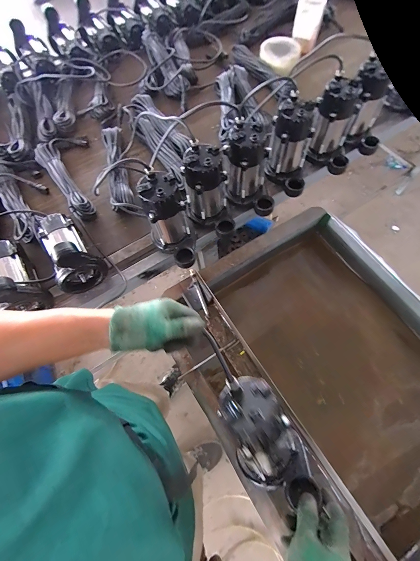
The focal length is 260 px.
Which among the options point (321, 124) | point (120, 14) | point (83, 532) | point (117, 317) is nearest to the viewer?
point (83, 532)

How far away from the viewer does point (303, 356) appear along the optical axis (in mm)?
785

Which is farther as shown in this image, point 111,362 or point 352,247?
point 111,362

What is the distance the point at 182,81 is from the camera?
0.902 m

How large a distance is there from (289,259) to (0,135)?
112.4 cm

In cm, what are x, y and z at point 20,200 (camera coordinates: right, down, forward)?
(-56.8, -23.8, 77.8)

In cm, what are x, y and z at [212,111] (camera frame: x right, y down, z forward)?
(1.1, -59.8, 92.4)

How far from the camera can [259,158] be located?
24.55 inches

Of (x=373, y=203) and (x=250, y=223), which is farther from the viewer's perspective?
(x=373, y=203)

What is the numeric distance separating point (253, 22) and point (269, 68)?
0.233 metres

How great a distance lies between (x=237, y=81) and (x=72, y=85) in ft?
1.894

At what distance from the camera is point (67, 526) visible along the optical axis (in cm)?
19.7

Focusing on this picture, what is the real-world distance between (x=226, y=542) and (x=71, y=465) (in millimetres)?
1244

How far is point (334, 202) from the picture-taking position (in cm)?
169.6

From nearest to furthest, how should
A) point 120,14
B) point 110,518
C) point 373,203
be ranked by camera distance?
point 110,518
point 120,14
point 373,203

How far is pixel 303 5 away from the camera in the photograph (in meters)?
0.920

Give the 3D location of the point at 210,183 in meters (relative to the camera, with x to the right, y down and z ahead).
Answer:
(0.001, -0.224, 0.604)

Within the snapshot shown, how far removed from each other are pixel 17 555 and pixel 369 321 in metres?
0.823

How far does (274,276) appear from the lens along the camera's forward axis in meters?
0.825

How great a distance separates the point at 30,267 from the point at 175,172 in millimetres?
489

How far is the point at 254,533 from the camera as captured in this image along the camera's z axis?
3.501ft

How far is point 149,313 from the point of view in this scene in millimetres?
352

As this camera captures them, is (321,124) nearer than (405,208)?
Yes
